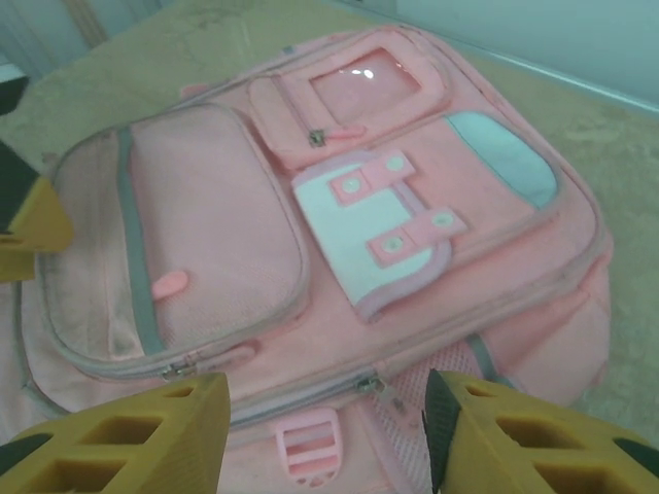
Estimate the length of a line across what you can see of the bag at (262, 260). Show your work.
Real size ≈ 34.7 cm
Endpoints: (38, 260), (609, 260)
Size in the image = 609 − 38 = 571 px
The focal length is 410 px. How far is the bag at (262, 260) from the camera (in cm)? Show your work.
Distance = focal length × real size / size in the image = 410 × 34.7 / 571 = 24.9 cm
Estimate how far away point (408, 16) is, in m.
0.618
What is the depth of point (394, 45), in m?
0.356
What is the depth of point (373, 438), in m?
0.217
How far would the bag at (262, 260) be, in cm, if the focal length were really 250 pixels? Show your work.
Distance = focal length × real size / size in the image = 250 × 34.7 / 571 = 15.2 cm
